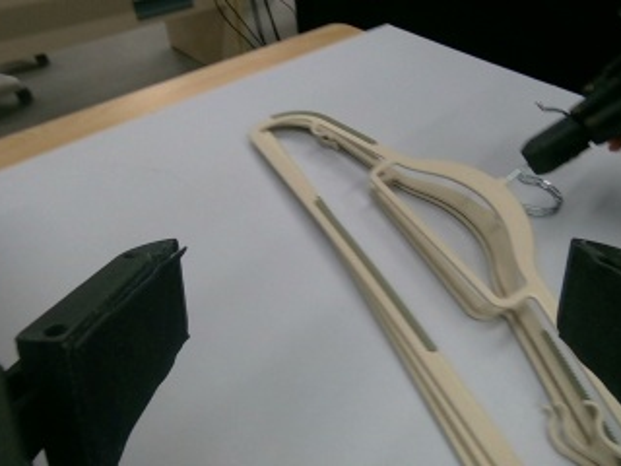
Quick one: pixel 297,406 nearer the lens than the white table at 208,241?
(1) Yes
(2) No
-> 1
